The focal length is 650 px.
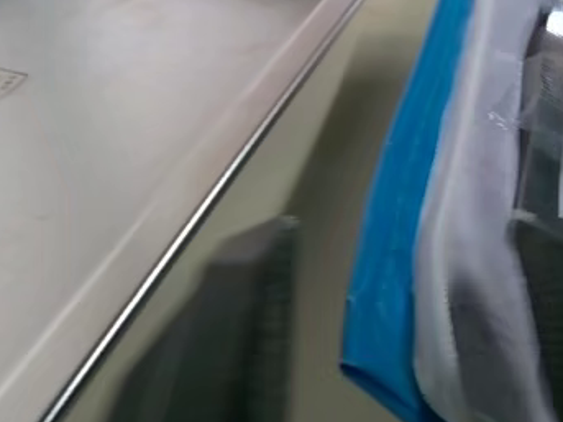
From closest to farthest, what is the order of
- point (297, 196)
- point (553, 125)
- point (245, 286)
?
1. point (245, 286)
2. point (553, 125)
3. point (297, 196)

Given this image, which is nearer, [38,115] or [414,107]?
[414,107]

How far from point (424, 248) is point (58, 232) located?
10.6 cm

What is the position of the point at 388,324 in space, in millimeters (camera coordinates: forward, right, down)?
(90, 15, 16)

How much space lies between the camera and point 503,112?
0.127 metres

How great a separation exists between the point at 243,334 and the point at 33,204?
12.7 centimetres

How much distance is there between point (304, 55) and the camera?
0.566 feet

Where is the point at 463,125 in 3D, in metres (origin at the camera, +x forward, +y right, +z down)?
(0.116, 0.034, -0.016)

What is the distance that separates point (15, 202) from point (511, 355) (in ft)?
0.447

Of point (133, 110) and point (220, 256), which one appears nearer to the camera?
point (220, 256)

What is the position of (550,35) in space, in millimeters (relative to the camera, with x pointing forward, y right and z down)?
(155, 68, -44)

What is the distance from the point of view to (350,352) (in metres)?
0.087

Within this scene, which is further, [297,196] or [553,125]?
[297,196]

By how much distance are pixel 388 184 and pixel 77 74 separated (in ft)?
0.516

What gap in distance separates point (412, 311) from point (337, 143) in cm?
10.5

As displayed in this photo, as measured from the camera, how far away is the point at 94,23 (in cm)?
25.9

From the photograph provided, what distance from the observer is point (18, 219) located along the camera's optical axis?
174 millimetres

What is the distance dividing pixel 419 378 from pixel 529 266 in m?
0.022

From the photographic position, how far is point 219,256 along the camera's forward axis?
85 mm

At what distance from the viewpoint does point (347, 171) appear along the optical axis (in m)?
0.181

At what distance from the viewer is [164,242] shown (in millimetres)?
122

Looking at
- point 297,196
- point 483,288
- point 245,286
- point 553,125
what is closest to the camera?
point 245,286

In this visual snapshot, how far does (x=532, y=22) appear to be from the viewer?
0.155m
